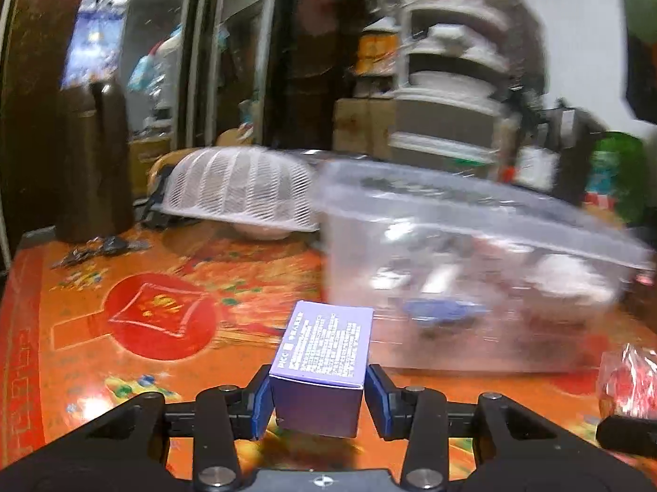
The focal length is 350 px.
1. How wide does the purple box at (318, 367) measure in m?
0.037 m
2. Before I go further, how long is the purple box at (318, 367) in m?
0.062 m
